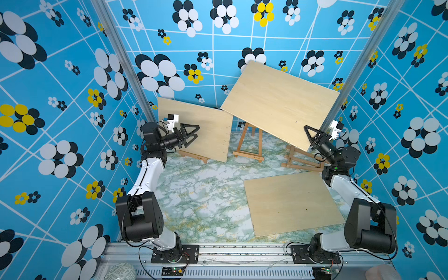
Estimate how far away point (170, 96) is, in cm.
105.3
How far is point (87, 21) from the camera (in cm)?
65.7
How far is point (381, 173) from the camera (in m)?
0.786
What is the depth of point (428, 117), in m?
0.595
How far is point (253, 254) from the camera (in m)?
0.766
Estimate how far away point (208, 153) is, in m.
0.992
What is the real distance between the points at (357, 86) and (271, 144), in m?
0.556
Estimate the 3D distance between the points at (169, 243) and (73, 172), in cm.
42.2
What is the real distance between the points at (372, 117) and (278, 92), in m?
0.474
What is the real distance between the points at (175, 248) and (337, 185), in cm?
63.5
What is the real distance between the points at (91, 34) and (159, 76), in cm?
32.0
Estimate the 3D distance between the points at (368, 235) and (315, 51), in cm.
82.4
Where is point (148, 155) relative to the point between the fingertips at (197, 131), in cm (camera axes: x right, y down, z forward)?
-15.1, 10.1, -14.6
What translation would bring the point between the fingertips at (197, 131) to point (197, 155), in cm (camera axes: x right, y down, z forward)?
-4.5, 12.0, 25.3
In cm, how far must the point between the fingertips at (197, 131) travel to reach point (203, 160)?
31.5
